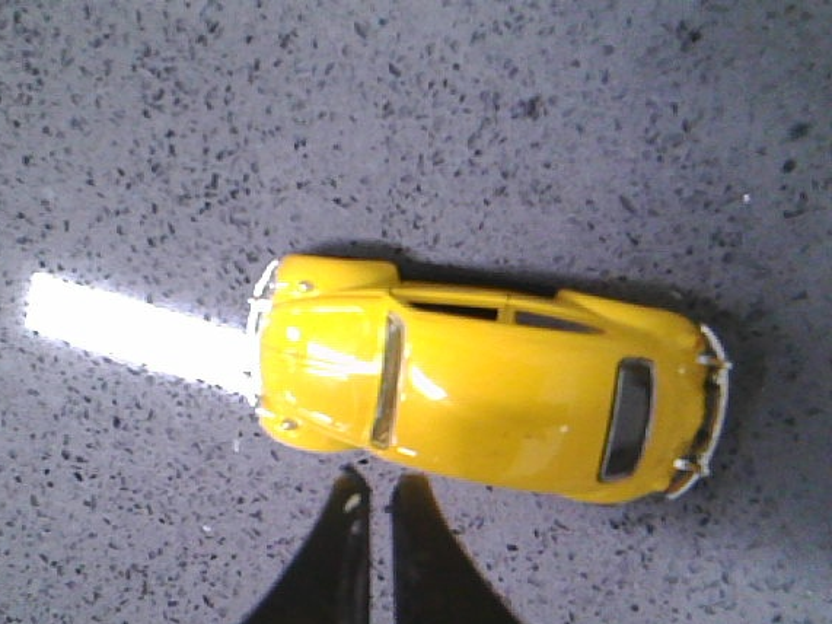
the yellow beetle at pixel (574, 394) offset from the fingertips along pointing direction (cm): 3
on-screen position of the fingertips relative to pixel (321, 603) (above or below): above
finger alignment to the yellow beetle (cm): right by 4; up by 1
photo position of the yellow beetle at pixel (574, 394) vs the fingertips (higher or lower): higher
